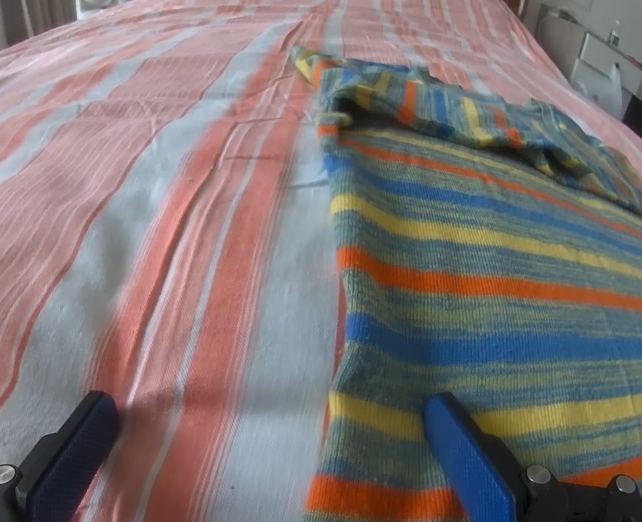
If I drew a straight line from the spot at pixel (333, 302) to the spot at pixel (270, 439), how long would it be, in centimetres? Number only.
5.0
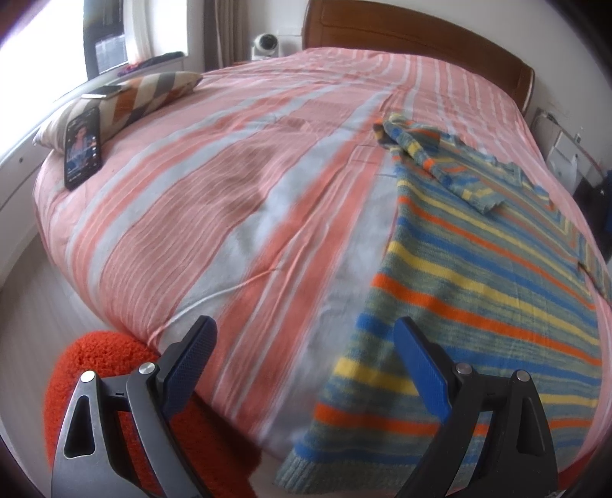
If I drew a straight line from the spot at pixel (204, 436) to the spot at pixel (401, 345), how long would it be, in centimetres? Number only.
11.8
